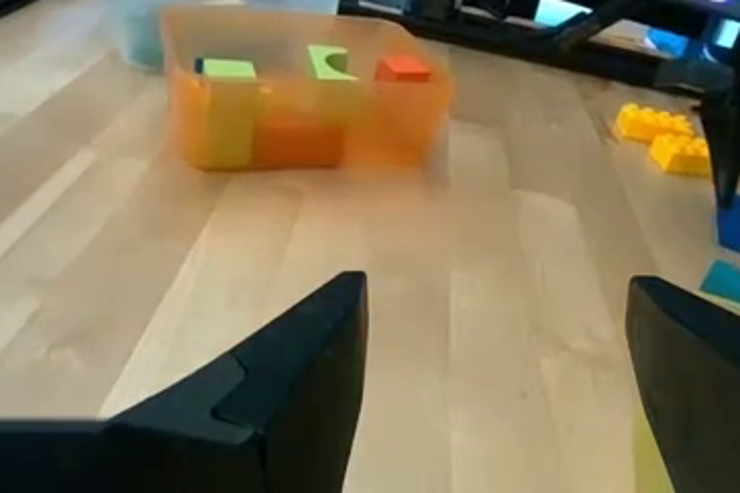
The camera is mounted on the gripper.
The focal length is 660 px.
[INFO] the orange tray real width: 184 mm
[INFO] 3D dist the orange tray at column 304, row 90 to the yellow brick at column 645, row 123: 343 mm
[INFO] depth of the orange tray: 415 mm
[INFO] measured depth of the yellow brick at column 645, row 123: 612 mm
